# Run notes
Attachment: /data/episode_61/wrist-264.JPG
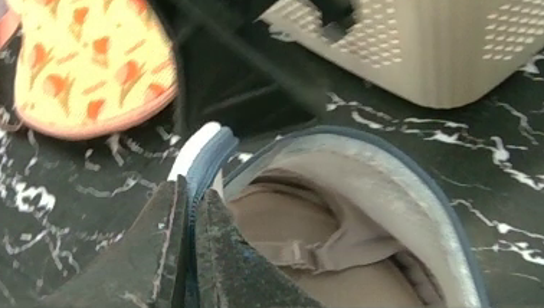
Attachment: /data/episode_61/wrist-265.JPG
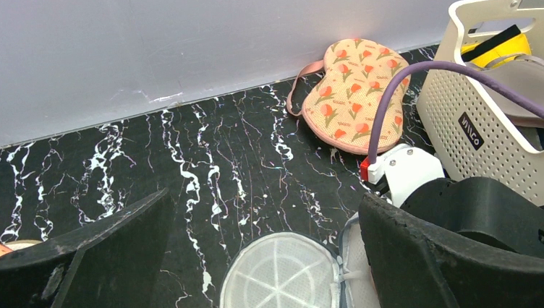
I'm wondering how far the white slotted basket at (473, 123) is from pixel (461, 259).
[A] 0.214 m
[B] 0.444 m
[B] 0.444 m

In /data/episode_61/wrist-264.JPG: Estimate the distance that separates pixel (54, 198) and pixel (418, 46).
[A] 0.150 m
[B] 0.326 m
[B] 0.326 m

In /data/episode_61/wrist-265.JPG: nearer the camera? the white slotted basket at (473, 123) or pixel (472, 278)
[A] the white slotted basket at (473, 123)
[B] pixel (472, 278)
[B] pixel (472, 278)

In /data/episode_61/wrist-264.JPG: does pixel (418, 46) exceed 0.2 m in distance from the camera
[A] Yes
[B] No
[A] Yes

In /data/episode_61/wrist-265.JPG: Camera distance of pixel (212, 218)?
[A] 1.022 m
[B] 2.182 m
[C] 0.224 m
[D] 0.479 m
[D] 0.479 m

